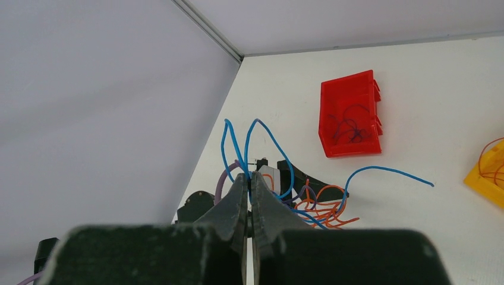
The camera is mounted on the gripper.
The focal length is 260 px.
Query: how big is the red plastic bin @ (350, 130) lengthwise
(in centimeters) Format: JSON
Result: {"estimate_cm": 18.0}
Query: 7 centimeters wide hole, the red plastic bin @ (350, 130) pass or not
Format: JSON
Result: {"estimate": false}
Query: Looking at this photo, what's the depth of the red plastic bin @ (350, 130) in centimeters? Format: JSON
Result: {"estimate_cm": 61.7}
